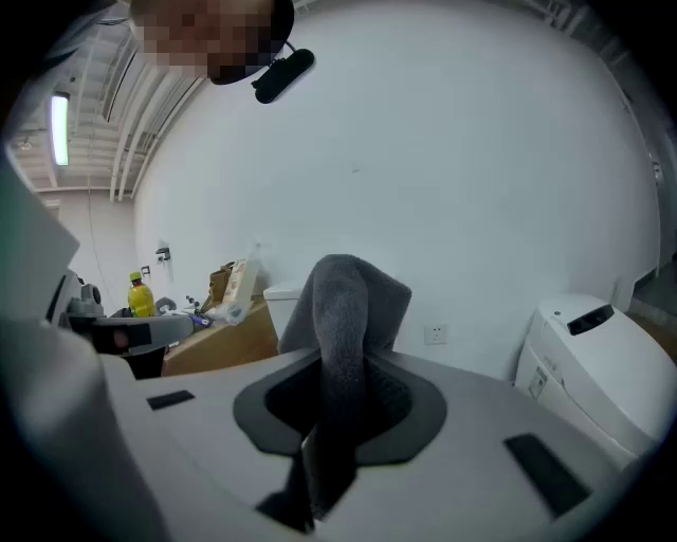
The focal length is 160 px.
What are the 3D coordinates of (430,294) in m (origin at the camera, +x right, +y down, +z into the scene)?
(0.280, 0.081, 0.459)

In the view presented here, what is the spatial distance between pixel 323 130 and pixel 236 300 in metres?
0.683

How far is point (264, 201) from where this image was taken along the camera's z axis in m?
0.642

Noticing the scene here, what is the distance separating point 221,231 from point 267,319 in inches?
24.36

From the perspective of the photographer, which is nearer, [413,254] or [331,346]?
[331,346]

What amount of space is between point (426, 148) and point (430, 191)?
14.4cm

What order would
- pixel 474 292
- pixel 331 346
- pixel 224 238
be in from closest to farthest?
pixel 331 346 → pixel 474 292 → pixel 224 238

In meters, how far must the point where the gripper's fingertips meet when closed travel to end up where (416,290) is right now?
0.442

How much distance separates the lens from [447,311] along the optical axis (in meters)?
0.442

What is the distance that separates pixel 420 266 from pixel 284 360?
1.554 ft

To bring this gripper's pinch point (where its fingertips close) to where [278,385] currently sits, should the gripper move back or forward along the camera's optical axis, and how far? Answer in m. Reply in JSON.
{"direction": "back", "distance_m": 0.050}

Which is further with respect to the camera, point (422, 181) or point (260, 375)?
point (422, 181)

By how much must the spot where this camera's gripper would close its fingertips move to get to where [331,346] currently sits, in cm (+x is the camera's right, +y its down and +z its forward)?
(0.2, -0.7, -1.7)

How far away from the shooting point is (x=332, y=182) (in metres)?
0.526

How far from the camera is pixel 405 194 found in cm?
44.5

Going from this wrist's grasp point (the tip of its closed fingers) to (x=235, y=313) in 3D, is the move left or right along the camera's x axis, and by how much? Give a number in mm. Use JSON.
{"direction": "left", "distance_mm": 297}

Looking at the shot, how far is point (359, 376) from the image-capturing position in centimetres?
8.4

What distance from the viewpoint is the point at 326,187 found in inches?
21.15

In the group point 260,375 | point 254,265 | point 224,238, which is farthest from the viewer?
point 224,238

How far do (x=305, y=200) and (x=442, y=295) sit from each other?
22.89 inches

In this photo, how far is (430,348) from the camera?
0.475 meters

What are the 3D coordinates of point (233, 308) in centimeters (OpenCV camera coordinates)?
(-31.6, 11.7, 41.4)

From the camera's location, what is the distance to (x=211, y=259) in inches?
33.69

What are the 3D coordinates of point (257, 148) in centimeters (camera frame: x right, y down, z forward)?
(-40.5, -58.7, 62.1)

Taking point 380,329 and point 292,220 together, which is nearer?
point 380,329

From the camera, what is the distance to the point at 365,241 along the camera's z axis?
0.513 metres

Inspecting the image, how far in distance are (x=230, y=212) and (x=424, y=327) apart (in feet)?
3.381
